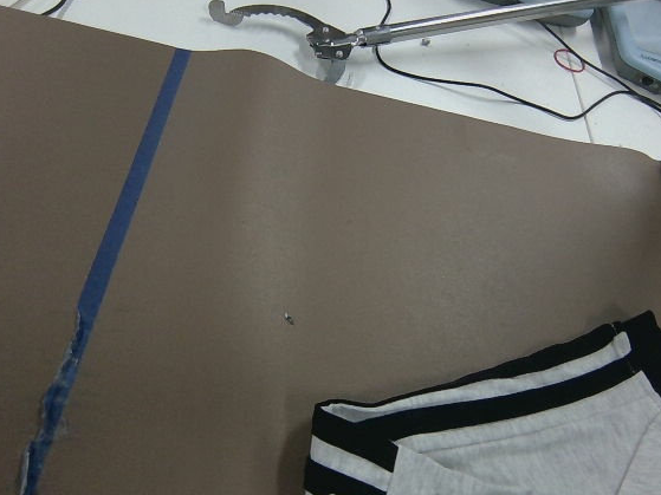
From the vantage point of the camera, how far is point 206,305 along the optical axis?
273 mm

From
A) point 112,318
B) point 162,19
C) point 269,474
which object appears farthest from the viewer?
point 162,19

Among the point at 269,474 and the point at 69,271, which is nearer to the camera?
the point at 269,474

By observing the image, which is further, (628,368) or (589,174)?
(589,174)

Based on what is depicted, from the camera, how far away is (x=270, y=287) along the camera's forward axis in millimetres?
287

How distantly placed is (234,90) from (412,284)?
172mm

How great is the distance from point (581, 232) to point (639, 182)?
82 mm

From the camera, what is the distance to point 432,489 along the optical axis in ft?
0.772

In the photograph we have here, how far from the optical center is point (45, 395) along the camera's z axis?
0.771 feet

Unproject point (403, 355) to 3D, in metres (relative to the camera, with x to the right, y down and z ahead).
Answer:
(0.038, 0.055, 0.283)

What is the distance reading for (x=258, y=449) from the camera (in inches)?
9.52

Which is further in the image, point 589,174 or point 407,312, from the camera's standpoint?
point 589,174

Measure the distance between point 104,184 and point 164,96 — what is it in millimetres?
78

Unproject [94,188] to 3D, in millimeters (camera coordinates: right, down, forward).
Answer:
(-126, -32, 296)

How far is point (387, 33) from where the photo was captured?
1.846ft

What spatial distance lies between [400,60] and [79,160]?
394 millimetres

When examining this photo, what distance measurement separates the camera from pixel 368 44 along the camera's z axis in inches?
22.04

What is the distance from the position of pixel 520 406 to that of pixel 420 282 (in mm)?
83

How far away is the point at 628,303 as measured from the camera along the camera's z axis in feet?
1.103

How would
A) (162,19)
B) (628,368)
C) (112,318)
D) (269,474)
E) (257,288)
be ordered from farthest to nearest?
(162,19), (628,368), (257,288), (112,318), (269,474)

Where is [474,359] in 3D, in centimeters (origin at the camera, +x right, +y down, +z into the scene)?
(7.7, 6.0, 29.1)

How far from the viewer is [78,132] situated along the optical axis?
31.4cm

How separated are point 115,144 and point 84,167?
0.074ft
